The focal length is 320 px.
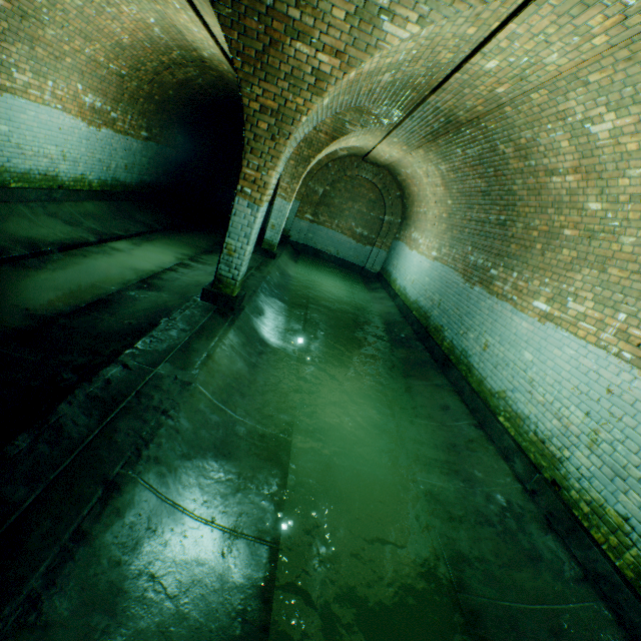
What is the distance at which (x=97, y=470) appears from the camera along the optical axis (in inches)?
89.6

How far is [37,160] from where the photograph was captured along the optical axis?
6738 millimetres

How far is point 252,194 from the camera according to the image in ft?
16.2

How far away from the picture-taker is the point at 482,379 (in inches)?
225

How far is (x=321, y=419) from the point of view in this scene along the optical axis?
4.55 meters

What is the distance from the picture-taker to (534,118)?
171 inches

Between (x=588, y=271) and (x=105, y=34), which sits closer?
(x=588, y=271)

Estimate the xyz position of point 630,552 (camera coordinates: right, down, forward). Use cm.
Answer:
(286, 214, 296)

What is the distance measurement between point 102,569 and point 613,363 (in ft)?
16.5

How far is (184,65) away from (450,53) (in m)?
8.12

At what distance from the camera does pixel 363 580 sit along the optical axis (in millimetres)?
2756

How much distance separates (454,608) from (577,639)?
0.99 metres

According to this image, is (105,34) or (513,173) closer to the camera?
(513,173)

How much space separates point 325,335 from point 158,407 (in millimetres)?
4763

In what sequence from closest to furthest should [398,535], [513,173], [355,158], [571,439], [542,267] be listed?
[398,535] < [571,439] < [542,267] < [513,173] < [355,158]

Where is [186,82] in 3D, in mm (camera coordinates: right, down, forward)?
(-4071, -7242, 9758)

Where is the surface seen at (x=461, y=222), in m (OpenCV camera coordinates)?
(3.60, -2.50, 8.20)

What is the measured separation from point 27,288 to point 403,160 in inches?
406

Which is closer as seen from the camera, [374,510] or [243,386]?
[374,510]

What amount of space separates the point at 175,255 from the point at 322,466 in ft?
23.2

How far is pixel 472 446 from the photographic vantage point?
4750 millimetres

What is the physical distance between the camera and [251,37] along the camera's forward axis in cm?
381

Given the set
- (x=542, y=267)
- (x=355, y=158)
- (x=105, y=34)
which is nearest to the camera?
(x=542, y=267)
